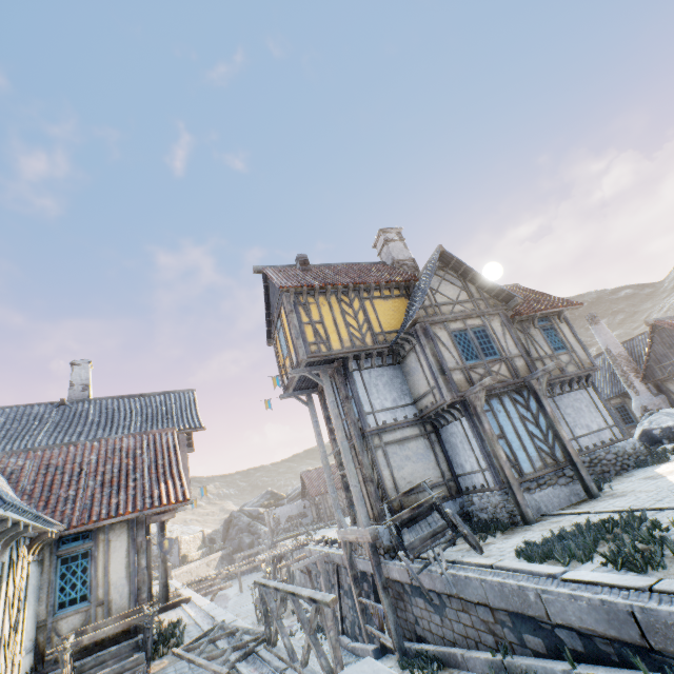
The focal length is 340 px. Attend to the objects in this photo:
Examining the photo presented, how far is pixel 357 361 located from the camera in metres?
13.7

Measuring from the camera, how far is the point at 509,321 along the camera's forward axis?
13531mm

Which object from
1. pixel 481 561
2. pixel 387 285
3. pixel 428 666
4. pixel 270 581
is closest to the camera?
pixel 270 581

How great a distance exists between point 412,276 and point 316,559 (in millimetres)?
13739

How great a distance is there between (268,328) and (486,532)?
12.3m

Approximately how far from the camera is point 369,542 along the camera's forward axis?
10.8m

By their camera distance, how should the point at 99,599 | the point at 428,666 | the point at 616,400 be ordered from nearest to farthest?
the point at 428,666
the point at 99,599
the point at 616,400

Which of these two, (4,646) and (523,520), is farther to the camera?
(523,520)

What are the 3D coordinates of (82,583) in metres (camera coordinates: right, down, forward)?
(-6.73, 6.53, 8.91)

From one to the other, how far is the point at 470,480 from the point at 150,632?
9966 mm

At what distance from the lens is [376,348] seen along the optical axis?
13547 millimetres

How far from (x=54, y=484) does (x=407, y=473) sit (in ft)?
36.9

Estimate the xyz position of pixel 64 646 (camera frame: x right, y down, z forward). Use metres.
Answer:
(-5.40, 6.13, 6.68)

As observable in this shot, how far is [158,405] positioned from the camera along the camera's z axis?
59.0 feet

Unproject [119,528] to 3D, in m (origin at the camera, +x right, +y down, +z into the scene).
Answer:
(-6.32, 5.55, 9.79)

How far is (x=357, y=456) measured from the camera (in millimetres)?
13312

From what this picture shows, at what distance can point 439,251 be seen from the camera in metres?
13.7

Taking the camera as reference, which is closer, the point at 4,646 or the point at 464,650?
the point at 4,646

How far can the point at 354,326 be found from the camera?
13.8 meters

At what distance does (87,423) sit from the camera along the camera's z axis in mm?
15836

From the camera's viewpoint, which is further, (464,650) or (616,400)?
(616,400)

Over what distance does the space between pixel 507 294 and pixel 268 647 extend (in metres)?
13.3

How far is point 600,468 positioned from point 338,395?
1052cm
